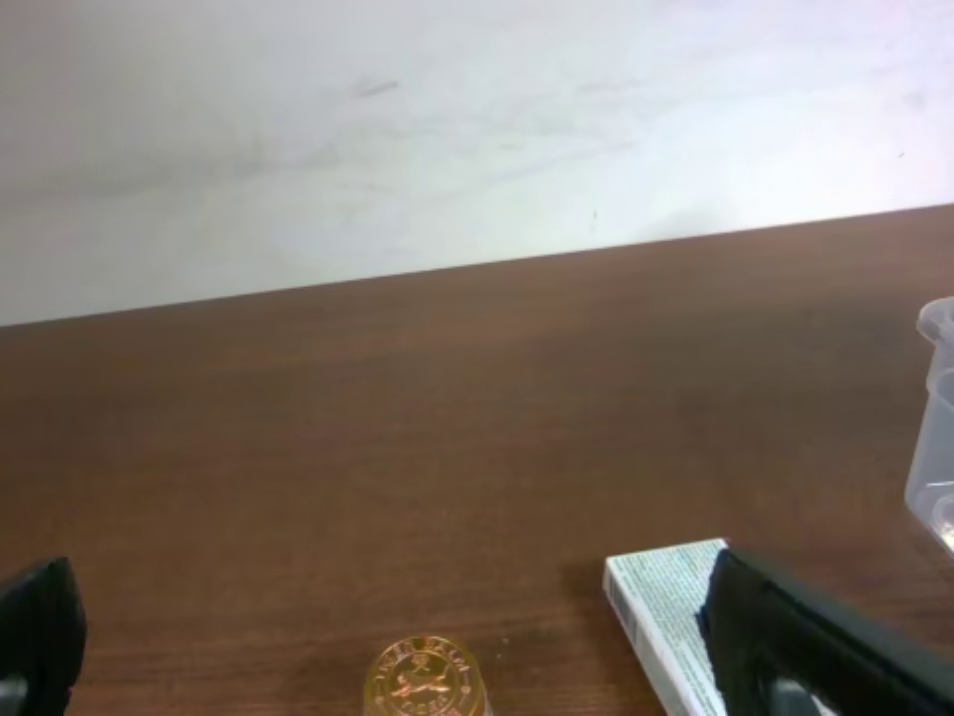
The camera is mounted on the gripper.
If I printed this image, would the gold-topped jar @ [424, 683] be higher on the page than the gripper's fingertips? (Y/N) N.
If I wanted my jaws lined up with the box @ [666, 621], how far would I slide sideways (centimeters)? 9.9 centimeters right.
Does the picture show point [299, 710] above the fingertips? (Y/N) N.
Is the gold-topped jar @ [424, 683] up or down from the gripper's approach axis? Down.
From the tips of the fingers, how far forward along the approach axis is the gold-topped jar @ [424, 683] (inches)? 2.7 inches.
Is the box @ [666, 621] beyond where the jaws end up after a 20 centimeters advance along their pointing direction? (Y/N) N.
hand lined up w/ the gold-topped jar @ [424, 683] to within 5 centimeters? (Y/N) N.
